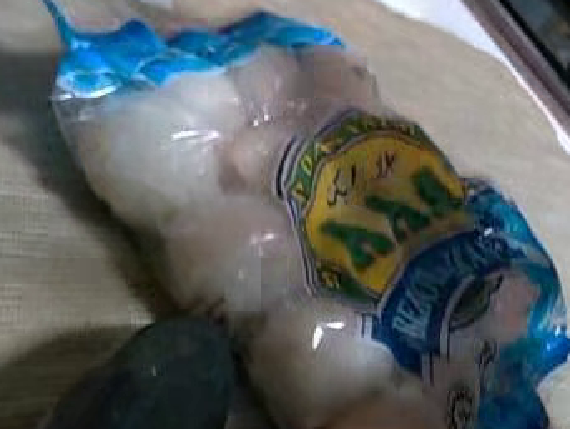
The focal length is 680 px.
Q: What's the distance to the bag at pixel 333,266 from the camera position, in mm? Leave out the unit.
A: 116
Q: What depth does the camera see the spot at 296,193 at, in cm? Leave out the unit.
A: 12.4
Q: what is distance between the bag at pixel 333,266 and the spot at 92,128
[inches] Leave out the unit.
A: 1.8
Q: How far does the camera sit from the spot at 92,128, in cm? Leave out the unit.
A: 11.8
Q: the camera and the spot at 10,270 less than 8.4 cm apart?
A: No
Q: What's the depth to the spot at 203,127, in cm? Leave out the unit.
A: 13.1
